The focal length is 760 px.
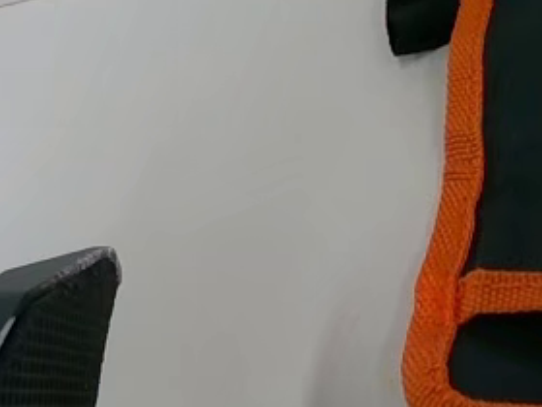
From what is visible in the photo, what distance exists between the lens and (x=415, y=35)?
193 mm

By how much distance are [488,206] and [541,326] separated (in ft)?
0.093

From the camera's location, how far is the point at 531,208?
0.145 metres

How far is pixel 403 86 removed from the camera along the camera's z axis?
0.190 m

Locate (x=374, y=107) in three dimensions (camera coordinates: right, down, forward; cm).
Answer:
(2.6, -2.4, 19.0)

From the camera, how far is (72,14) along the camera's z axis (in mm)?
306

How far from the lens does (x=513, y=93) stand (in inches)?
6.47

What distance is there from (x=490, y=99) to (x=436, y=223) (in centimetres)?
3.3

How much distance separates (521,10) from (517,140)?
0.131 ft

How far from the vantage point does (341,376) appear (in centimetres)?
15.1

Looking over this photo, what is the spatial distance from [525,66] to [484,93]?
0.035 ft

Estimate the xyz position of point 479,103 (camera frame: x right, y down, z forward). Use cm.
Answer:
(4.6, -2.2, 16.7)

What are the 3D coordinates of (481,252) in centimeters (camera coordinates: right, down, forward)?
(4.1, 1.0, 14.6)

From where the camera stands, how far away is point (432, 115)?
0.180m

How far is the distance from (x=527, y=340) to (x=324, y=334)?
1.68 inches

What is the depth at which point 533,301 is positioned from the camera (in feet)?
0.439

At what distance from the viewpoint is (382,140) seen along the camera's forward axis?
0.596 ft
